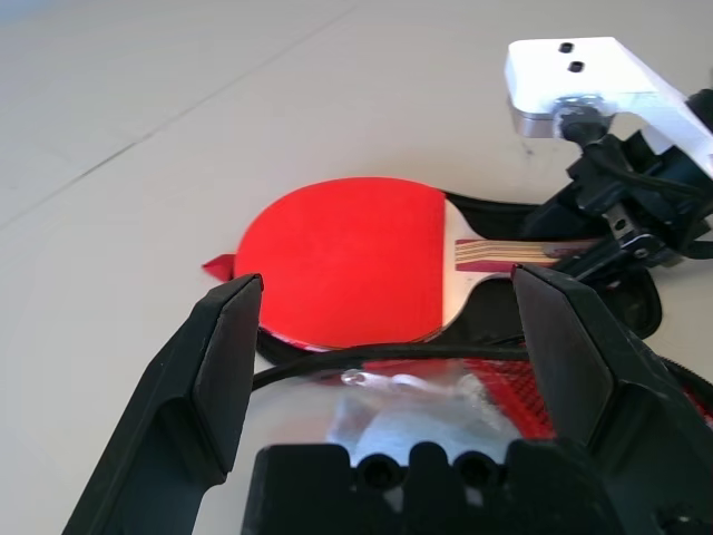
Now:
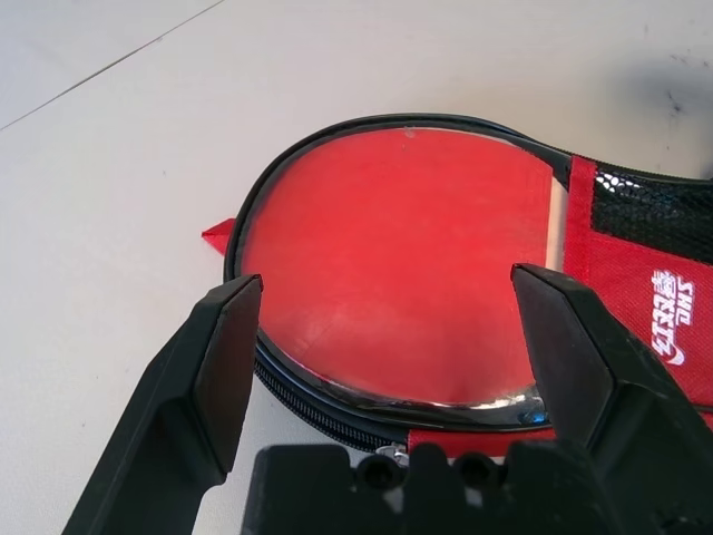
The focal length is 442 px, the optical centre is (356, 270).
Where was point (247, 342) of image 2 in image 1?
on the gripper
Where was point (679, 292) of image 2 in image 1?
hidden
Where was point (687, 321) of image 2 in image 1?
hidden
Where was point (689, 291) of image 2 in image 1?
hidden
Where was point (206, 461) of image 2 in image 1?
on the gripper
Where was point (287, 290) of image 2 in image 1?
hidden
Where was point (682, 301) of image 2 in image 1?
hidden
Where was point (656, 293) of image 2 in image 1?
hidden
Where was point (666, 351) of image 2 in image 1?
hidden
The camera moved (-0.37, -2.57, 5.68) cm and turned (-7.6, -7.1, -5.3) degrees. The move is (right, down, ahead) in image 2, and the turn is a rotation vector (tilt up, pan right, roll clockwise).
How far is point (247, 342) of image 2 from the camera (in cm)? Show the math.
Same point in image 1: it moves with the camera, so can't triangulate
Estimated depth: about 10.9 cm
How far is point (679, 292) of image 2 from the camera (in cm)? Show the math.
Same point in image 1: hidden, so can't triangulate
Estimated depth: about 18.0 cm
